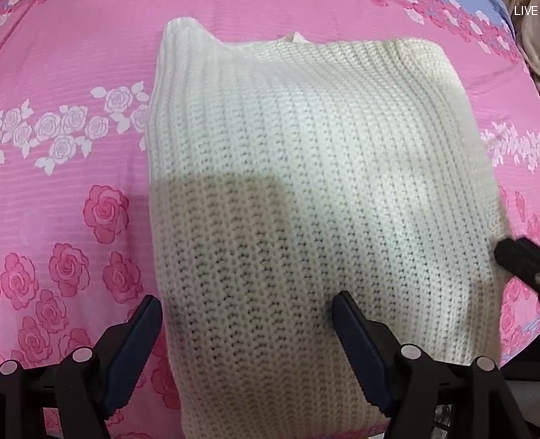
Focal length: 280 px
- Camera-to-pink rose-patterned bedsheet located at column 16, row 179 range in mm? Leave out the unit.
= 144
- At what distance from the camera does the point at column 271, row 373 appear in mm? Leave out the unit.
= 111
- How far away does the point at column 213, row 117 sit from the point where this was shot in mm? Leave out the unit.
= 128
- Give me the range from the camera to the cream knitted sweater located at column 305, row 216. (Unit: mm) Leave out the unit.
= 122
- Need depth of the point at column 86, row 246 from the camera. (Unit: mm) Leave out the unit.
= 151
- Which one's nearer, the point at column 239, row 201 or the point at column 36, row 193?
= point at column 239, row 201
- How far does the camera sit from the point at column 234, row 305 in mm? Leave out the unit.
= 113
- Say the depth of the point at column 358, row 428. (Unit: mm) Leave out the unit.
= 116
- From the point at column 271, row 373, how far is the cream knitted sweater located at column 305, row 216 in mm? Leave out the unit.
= 70
